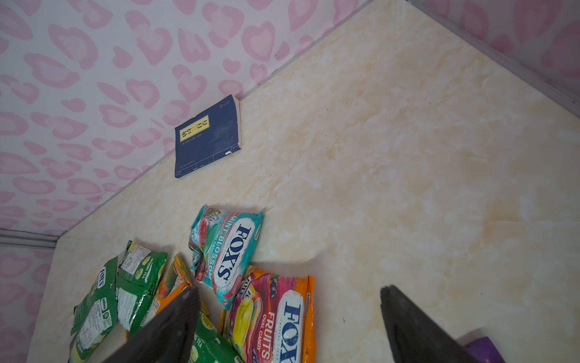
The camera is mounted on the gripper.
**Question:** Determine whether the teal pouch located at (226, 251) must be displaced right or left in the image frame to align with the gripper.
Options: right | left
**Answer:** right

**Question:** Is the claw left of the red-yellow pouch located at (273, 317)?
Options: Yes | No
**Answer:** No

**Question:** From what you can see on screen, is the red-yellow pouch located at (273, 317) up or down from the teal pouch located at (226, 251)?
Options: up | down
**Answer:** down

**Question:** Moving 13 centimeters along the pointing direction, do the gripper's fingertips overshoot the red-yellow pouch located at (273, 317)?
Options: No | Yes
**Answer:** Yes

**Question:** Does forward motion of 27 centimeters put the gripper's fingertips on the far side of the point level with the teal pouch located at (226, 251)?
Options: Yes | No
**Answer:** Yes

